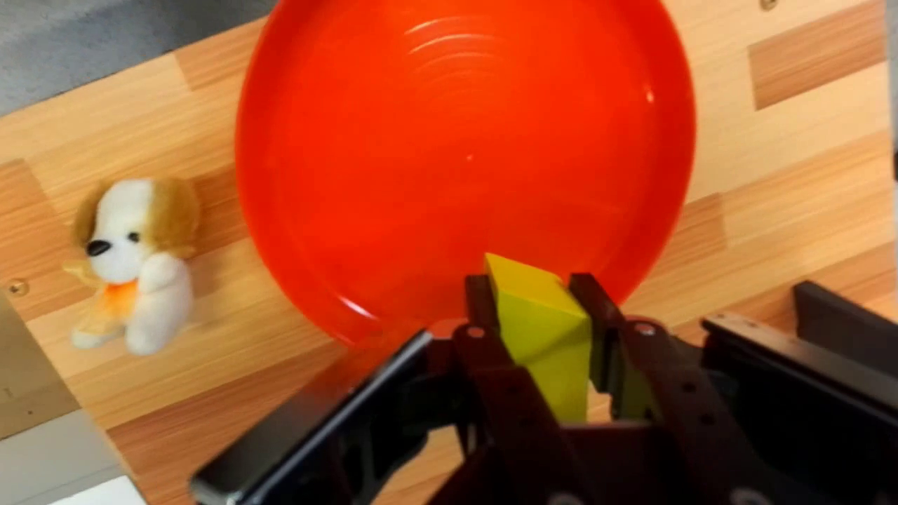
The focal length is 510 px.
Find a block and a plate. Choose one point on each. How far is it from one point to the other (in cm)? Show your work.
Block: at (540, 330), depth ≈ 14.9 cm
Plate: at (463, 155), depth ≈ 21.9 cm
Gap in the image plane ≈ 6.8 cm
Depth gap = 21.9 - 14.9 = 7.0 cm
Straight-line distance = √(gap in the image plane² + depth gap²) = √(6.8² + 7.0²) = 9.8 cm
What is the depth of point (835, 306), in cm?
22.9
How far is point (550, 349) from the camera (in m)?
0.149
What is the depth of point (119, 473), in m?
0.257
